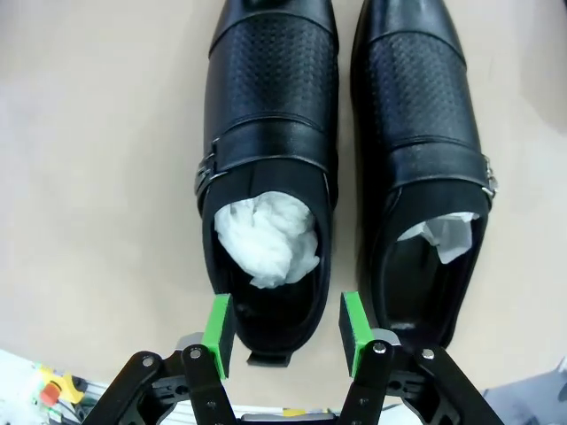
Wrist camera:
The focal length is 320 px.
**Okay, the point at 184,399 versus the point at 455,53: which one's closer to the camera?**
the point at 184,399

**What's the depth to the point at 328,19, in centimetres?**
17.1 centimetres

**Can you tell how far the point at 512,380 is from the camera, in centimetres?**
31.1 centimetres

